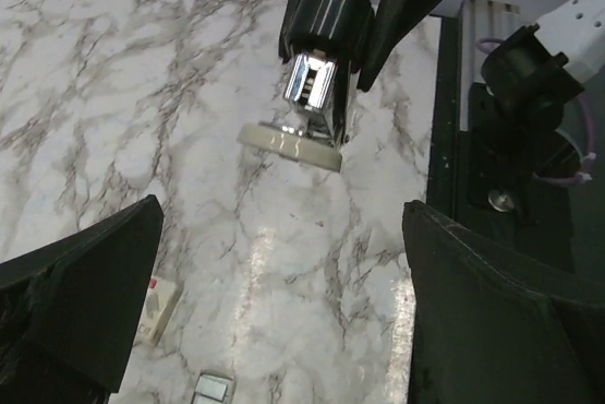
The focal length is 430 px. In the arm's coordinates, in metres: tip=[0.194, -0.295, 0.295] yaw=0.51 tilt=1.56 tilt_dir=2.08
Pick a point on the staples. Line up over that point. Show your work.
Staples: pixel (210, 392)
Spot straight below the gripper: (281, 384)
Error right in the image ≈ -0.058 m
Error up in the image ≈ -0.009 m
Image right, in the arm's axes = (cos(yaw), sin(yaw)) = (cos(0.51), sin(0.51)) = (0.873, 0.488)
Image up, in the arm's axes = (-sin(yaw), cos(yaw)) = (-0.488, 0.873)
Move = error right × image right + error up × image up = -0.058 × (0.873, 0.488) + (-0.009) × (-0.488, 0.873) = (-0.046, -0.036) m
Target = tip + move = (0.194, -0.295) + (-0.046, -0.036) = (0.148, -0.331) m
Distance to move = √((-0.046)² + (-0.036)²) = 0.058 m
Lined up before the move (within 0.02 m)? 0.058 ≥ 0.02, so no
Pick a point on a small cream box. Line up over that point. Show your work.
Small cream box: pixel (159, 298)
Spot straight below the gripper: (281, 384)
Error right in the image ≈ -0.112 m
Error up in the image ≈ 0.065 m
Image right, in the arm's axes = (cos(yaw), sin(yaw)) = (cos(0.51), sin(0.51)) = (0.873, 0.488)
Image up, in the arm's axes = (-sin(yaw), cos(yaw)) = (-0.488, 0.873)
Move = error right × image right + error up × image up = -0.112 × (0.873, 0.488) + 0.065 × (-0.488, 0.873) = (-0.129, 0.002) m
Target = tip + move = (0.194, -0.295) + (-0.129, 0.002) = (0.065, -0.293) m
Distance to move = √((-0.129)² + 0.002²) = 0.129 m
Lined up before the move (within 0.02 m)? 0.129 ≥ 0.02, so no
